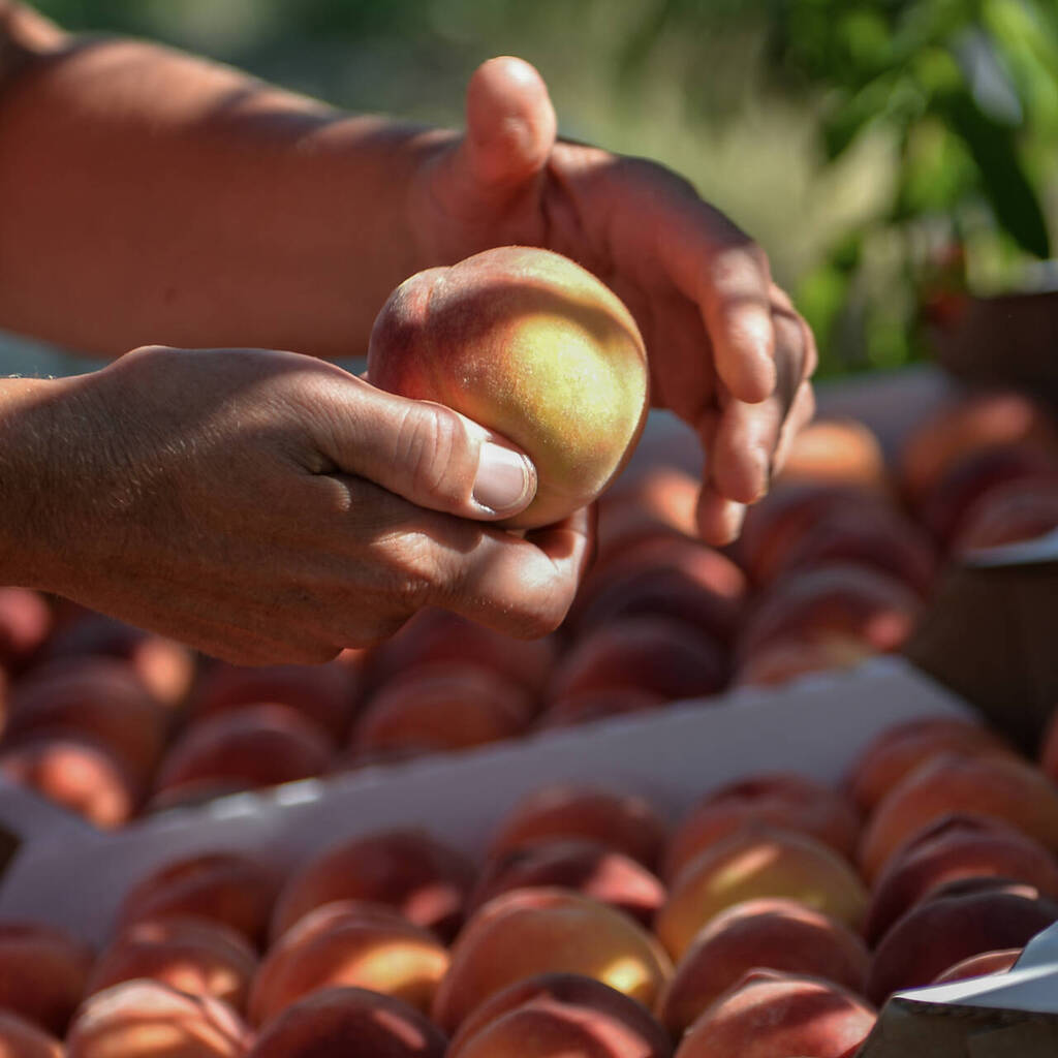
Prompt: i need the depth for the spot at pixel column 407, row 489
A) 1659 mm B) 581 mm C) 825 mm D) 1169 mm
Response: B

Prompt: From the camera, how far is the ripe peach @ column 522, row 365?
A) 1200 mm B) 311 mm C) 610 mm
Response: C

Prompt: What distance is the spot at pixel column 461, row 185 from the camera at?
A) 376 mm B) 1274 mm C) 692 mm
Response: C

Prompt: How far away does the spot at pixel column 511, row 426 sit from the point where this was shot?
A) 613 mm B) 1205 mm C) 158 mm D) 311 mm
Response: A

